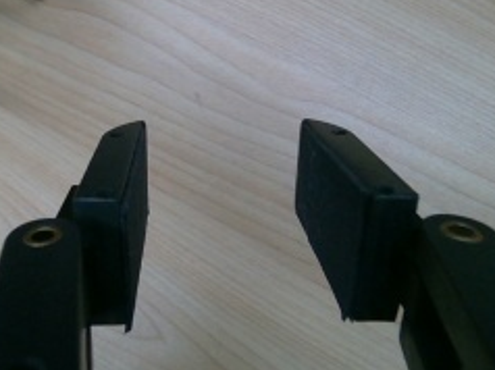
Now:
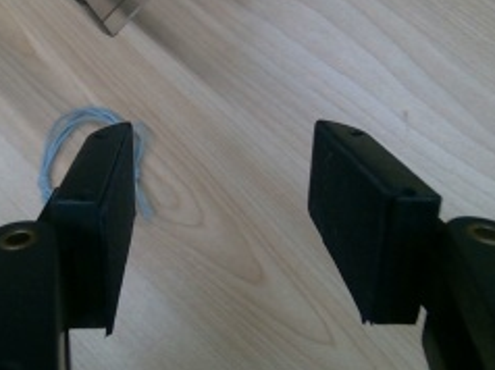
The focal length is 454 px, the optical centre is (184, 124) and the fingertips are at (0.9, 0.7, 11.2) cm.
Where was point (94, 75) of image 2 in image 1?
out of view
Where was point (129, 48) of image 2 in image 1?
out of view
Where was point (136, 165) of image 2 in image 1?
out of view
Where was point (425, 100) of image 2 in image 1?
[213, 78]
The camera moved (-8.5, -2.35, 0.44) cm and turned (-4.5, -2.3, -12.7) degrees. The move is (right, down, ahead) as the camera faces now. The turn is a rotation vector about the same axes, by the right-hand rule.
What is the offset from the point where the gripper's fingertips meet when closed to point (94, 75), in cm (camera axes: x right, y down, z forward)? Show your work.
In image 1: out of view, so can't triangulate
Depth by eye ≈ 22.7 cm
Right of the camera = (x − centre x) × depth ÷ focal length = (94 − 184) × 22.7 ÷ 454 = -4.5 cm
Down from the camera = (y − centre y) × depth ÷ focal length = (75 − 124) × 22.7 ÷ 454 = -2.4 cm
From the fingertips = (right, down, depth) − fingertips = (-4.5, -2.4, 22.7) − (0.9, 0.7, 11.2) = (-5.4, -3.1, 11.5) cm
Between the fingers? no
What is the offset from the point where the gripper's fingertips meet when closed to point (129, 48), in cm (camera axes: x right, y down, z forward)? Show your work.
In image 1: out of view, so can't triangulate
Depth by eye ≈ 22.9 cm
Right of the camera = (x − centre x) × depth ÷ focal length = (129 − 184) × 22.9 ÷ 454 = -2.8 cm
Down from the camera = (y − centre y) × depth ÷ focal length = (48 − 124) × 22.9 ÷ 454 = -3.8 cm
From the fingertips = (right, down, depth) − fingertips = (-2.8, -3.8, 22.9) − (0.9, 0.7, 11.2) = (-3.7, -4.5, 11.7) cm
Between the fingers? no
